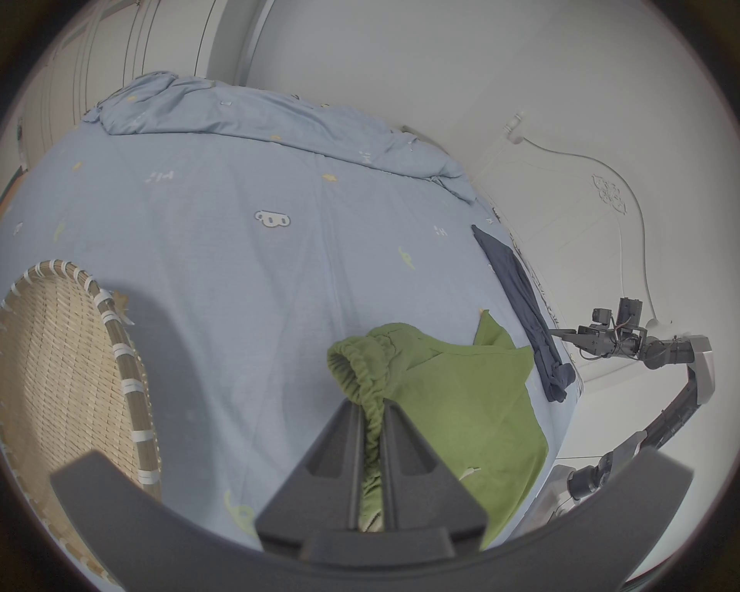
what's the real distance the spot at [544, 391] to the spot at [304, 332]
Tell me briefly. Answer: As the crow flies, the spot at [544, 391] to the spot at [304, 332] is 63.4 cm.
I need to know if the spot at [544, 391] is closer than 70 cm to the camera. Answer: Yes
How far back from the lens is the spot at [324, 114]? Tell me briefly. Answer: The distance from the camera to the spot at [324, 114] is 45.1 cm.
